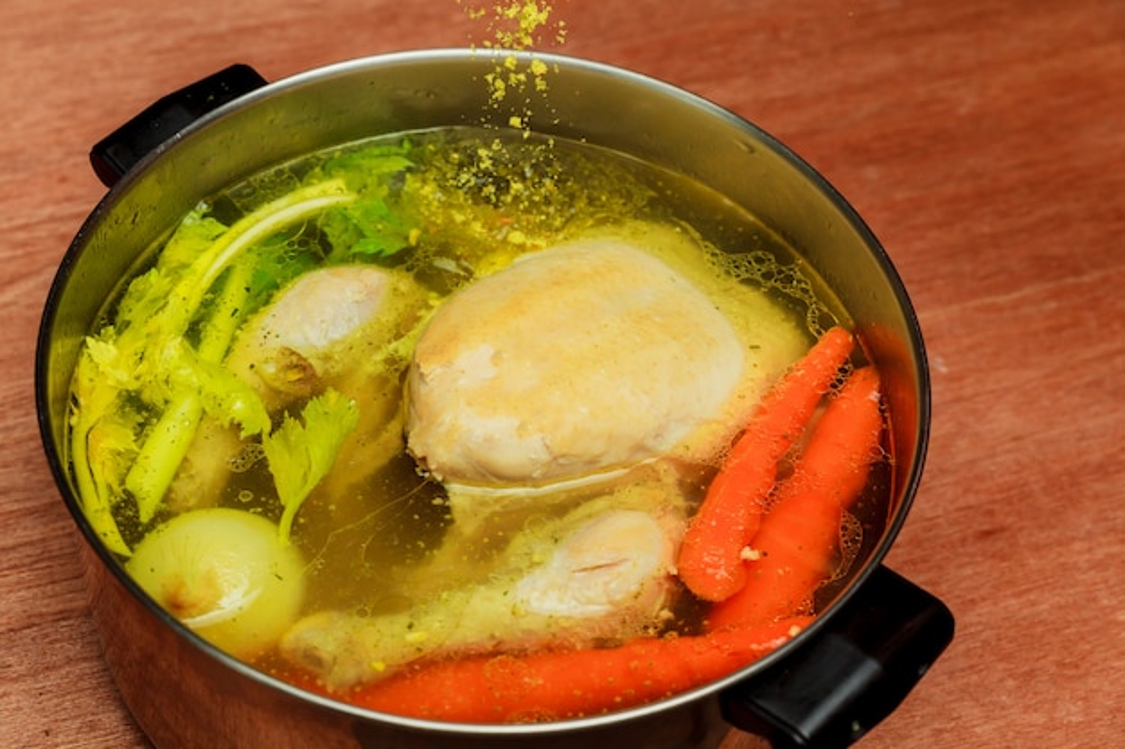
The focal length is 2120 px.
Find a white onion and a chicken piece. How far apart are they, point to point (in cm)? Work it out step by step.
White onion: pixel (223, 577), depth ~ 64.5 cm
Chicken piece: pixel (514, 600), depth ~ 66.1 cm
Offset in the image plane ~ 8.9 cm
Depth offset = 66.1 - 64.5 = 1.6 cm
Total distance = sqrt(offset in the image plane**2 + depth offset**2) = sqrt(8.9**2 + 1.6**2) = 9.0 cm
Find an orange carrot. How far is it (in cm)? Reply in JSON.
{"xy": [570, 678], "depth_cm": 64.0}
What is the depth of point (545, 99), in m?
0.785
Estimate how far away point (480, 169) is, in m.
0.793
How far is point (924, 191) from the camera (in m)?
0.884
